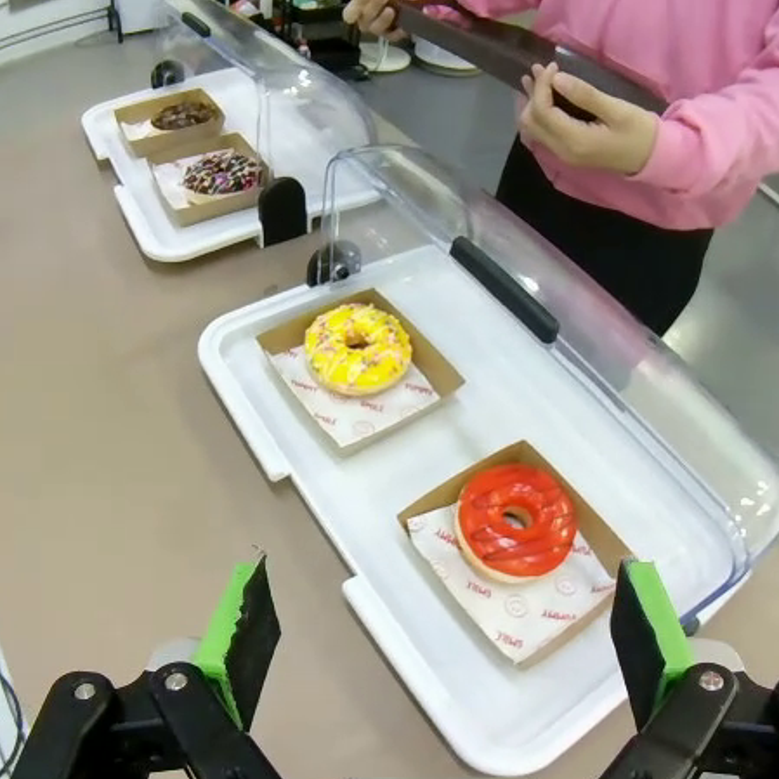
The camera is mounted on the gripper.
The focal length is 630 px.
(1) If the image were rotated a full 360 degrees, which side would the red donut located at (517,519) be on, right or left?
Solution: Right
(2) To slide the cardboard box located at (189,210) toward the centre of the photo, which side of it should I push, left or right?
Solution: Left
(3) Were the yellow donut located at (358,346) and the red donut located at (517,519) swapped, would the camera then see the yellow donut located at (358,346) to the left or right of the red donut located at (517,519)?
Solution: Right
